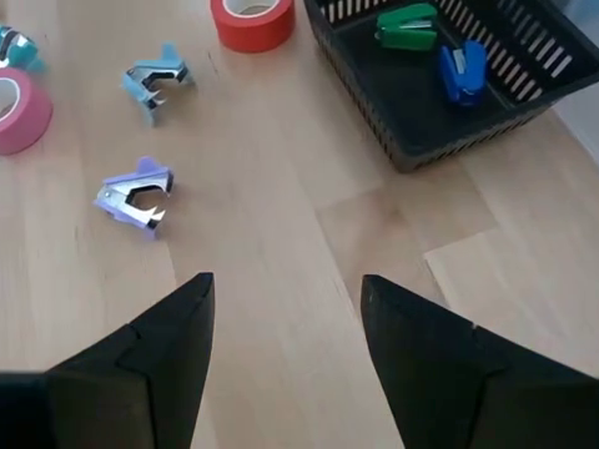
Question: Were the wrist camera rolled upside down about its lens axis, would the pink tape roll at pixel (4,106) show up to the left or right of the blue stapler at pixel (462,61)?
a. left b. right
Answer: b

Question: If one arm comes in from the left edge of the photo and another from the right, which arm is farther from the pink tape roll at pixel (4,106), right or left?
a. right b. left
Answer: a

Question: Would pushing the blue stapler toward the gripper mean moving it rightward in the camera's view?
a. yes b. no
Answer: b

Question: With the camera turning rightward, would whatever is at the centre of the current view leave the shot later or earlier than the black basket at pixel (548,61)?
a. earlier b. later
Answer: a

